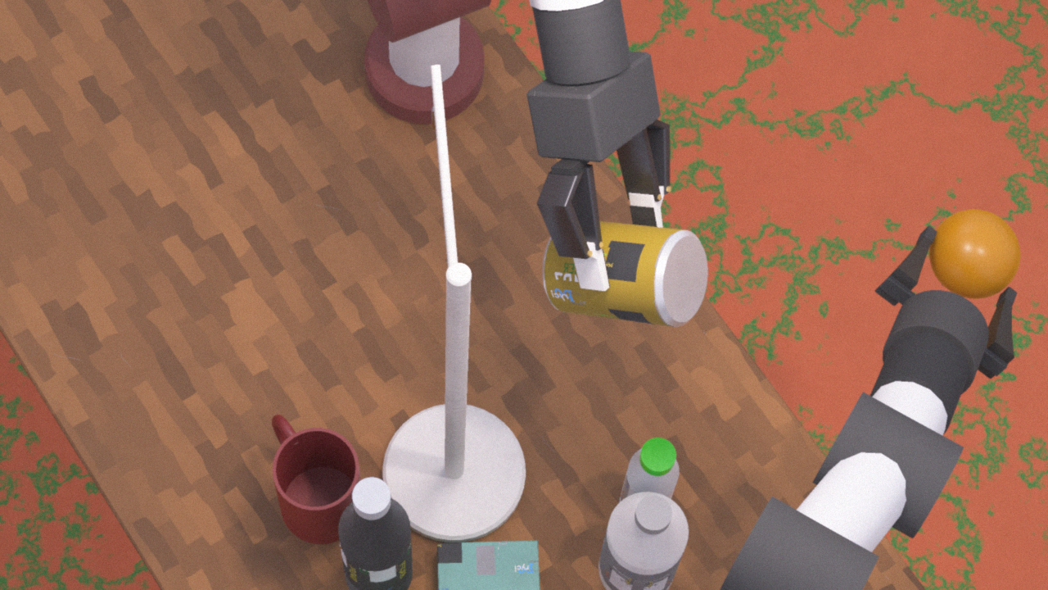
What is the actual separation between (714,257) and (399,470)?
968 millimetres

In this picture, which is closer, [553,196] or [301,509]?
[553,196]

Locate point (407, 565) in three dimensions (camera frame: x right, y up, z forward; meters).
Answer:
(-0.100, -0.231, 1.847)

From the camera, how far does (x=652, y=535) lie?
1.788m

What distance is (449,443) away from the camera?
6.086 ft

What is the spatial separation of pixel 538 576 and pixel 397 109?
0.480 metres

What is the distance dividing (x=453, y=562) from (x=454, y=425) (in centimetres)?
15.4

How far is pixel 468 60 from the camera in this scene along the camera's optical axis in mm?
2083

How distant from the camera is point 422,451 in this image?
1.951m

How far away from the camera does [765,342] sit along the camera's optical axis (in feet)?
9.105

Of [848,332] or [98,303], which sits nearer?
[98,303]

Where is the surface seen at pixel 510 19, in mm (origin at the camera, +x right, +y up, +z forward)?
(-18, 375, 2943)

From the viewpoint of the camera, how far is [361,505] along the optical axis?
5.593ft

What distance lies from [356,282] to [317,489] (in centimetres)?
20.7

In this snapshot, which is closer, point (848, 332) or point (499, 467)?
point (499, 467)

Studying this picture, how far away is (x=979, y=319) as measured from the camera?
1824mm

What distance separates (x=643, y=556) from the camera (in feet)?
5.912
